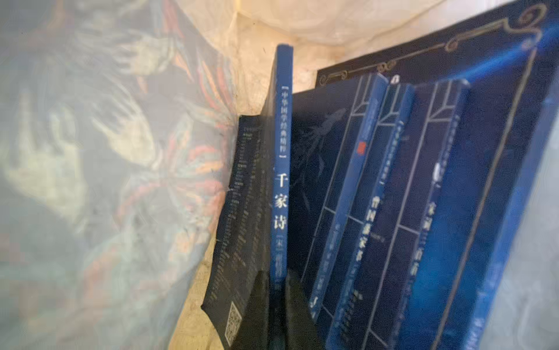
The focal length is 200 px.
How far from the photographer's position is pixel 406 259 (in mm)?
99

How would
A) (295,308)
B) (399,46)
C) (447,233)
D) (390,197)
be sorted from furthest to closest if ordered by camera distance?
1. (399,46)
2. (390,197)
3. (447,233)
4. (295,308)

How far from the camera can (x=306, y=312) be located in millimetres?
68

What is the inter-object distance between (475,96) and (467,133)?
0.059 feet

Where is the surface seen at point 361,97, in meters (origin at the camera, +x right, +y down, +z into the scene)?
(0.052, -0.042, 0.119)

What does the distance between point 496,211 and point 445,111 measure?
0.048m

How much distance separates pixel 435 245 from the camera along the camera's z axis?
3.70 inches

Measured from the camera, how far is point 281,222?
0.276ft

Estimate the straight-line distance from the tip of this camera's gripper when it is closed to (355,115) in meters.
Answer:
0.099

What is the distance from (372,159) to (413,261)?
53 mm

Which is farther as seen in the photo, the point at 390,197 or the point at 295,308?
the point at 390,197

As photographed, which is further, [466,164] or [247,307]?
[466,164]

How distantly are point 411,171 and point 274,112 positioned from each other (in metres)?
0.080

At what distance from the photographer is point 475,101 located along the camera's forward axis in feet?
0.310

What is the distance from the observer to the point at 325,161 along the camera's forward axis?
0.134 m

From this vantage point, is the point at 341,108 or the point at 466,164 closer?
the point at 466,164

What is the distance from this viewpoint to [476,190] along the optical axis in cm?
8.6

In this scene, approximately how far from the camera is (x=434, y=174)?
9.7 cm

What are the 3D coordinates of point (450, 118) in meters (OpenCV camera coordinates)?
(0.086, -0.024, 0.096)

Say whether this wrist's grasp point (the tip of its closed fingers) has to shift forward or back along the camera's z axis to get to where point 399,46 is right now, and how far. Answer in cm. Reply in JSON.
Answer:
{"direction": "forward", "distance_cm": 4.6}

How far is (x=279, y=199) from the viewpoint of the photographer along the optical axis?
3.32 inches

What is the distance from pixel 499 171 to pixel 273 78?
105 millimetres

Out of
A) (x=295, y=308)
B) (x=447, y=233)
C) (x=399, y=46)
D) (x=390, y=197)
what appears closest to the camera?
(x=295, y=308)

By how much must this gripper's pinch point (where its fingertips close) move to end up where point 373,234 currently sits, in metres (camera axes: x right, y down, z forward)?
(0.056, -0.016, 0.020)

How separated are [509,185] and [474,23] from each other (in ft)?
0.277

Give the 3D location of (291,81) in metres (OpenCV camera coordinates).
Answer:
(0.006, -0.037, 0.087)
